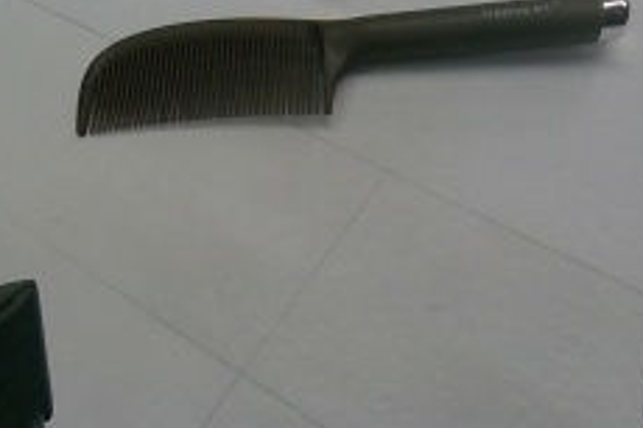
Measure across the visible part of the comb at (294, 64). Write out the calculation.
Physical span ≈ 20.9 cm
Edges: (81, 83), (596, 39)
Span in pixels = √((596 − 81)² + (83 − 39)²) = 517 px
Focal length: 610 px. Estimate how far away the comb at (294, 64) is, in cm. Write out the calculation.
Distance = focal length × physical span ÷ span in pixels = 610 × 20.9 ÷ 517 = 24.7 cm
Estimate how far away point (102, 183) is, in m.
0.240
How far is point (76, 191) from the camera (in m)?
0.240
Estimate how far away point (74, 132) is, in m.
0.252
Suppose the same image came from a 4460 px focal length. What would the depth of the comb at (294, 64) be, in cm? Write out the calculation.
Distance = focal length × physical span ÷ span in pixels = 4460 × 20.9 ÷ 517 = 180.3 cm
